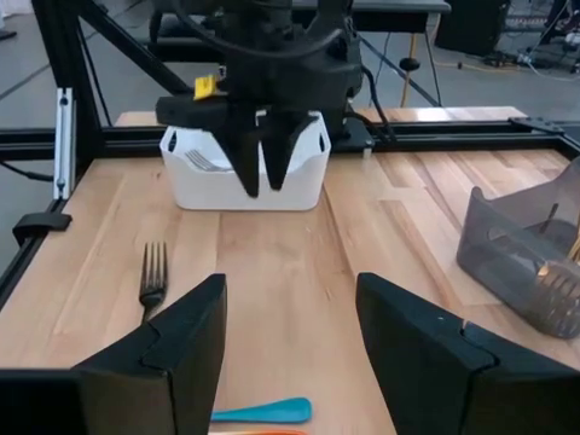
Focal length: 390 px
Measured in 3D, the distance from pixel (96, 143) to pixel (558, 75) is 432 cm.
The range offset of pixel (486, 74) beyond pixel (82, 242) is 326 cm.
Between pixel (96, 143) and pixel (330, 47), the greater distance from the camera belongs to pixel (96, 143).
The camera is separated from pixel (470, 409) by 6 cm.
The distance separating pixel (82, 242) and pixel (186, 97) is roughly 23 cm.
The camera's distance to pixel (558, 75) comes out to 370 cm.
The distance separating pixel (486, 74) and pixel (470, 409) is roughly 423 cm.
